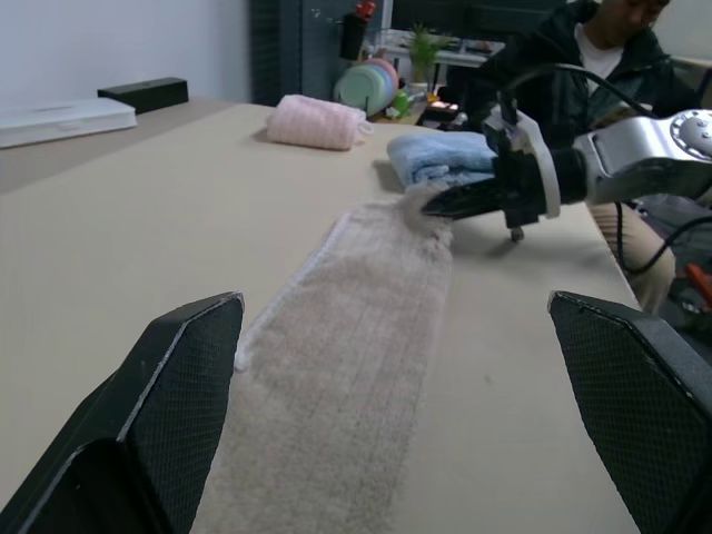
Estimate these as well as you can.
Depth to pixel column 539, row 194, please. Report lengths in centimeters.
36.3 cm
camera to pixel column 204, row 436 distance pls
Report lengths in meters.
0.077 m
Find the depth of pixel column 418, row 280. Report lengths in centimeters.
33.5 cm
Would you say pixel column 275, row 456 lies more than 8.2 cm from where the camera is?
yep
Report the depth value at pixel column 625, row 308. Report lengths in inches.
3.2 in
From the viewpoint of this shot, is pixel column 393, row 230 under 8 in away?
nope
